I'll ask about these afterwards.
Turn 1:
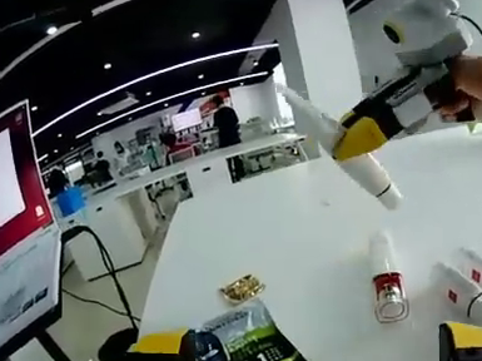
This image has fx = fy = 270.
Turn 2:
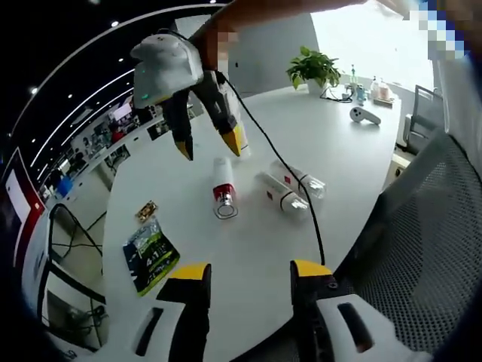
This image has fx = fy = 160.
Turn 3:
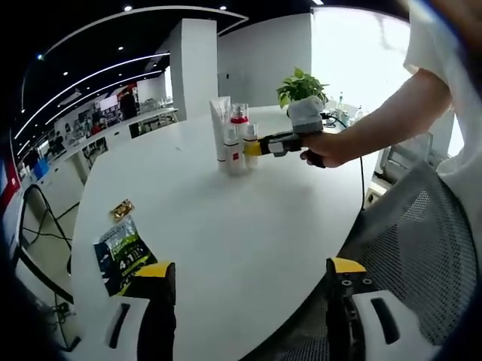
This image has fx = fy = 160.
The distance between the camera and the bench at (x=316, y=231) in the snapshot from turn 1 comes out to 512 millimeters.
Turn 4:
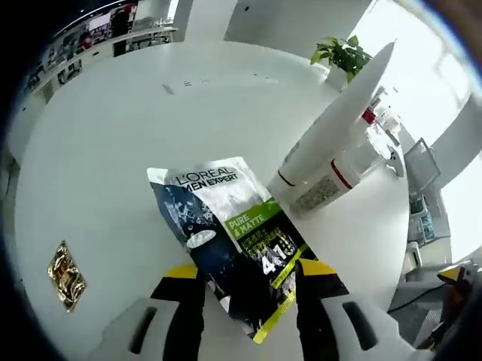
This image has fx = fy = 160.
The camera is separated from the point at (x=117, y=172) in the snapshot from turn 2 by 682 millimeters.
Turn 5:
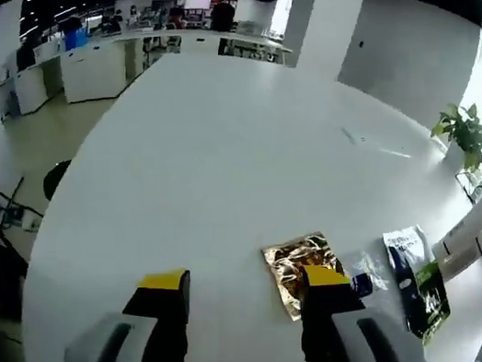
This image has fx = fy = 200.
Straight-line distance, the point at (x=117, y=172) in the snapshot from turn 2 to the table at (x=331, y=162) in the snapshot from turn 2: 1011 millimeters.
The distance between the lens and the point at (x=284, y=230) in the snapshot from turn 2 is 229 millimeters.
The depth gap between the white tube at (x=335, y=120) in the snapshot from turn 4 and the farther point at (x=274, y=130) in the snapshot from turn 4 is 158 millimeters.
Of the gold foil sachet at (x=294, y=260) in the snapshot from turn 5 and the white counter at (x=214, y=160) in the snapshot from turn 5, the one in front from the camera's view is the gold foil sachet.
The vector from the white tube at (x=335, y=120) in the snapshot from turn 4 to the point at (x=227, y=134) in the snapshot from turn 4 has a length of 154 millimeters.
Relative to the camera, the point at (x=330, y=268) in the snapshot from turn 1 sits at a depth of 372 millimeters.
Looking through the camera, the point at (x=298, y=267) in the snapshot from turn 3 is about 193 millimeters away.
